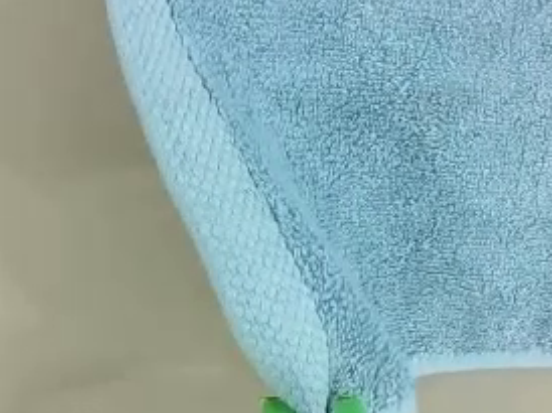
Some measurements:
Measured from the camera, point column 240, row 301 is 5.6 in away.
The camera sees the towel seen at column 506, row 69 at a depth of 8.2 in.
Going straight from the towel seen at column 506, row 69 to point column 240, row 301 covers 4.6 in.
Between point column 254, row 3 and point column 71, row 186, the distance is 2.8 in.
From the viewpoint of this photo, point column 254, row 3 is 7.5 in away.
In camera coordinates, point column 71, row 186 has a depth of 7.7 in.
Point column 325, row 37 lies at roughly 7.7 in from the camera.
